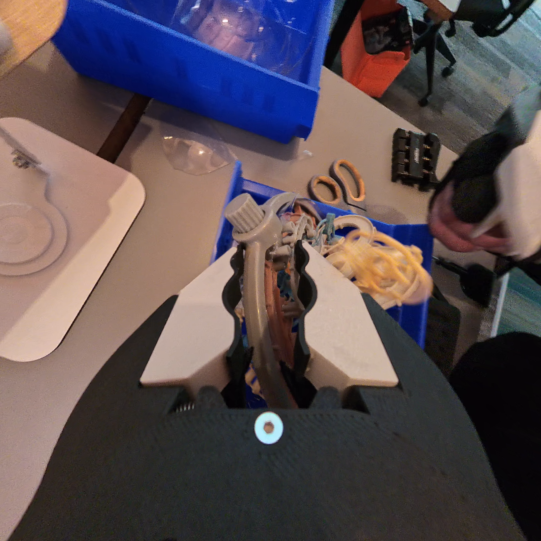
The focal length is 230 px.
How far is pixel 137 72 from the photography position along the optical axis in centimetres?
24.7

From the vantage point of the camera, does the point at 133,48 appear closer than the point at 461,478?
No

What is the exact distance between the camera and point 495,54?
1927 millimetres

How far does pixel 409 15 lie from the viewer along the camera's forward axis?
53.59 inches

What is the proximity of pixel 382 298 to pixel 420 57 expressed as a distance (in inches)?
97.53

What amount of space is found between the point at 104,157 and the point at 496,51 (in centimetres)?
321.3

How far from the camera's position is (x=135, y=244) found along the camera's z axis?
0.864 ft

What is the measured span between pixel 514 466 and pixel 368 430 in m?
0.315

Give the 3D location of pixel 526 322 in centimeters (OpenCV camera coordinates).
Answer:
(193.7, 39.3, 171.8)

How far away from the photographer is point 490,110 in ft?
6.020

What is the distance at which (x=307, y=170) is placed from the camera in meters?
0.326

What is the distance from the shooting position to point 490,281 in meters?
0.378

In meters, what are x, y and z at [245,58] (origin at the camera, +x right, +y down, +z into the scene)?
(-0.030, -0.255, 0.273)

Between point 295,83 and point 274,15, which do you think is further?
point 274,15

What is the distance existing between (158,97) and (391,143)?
34.2 cm

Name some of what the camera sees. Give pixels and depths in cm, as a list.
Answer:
- blue bin (415, 234): 24.9 cm

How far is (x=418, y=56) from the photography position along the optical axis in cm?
169.7

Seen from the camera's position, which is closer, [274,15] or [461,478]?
[461,478]
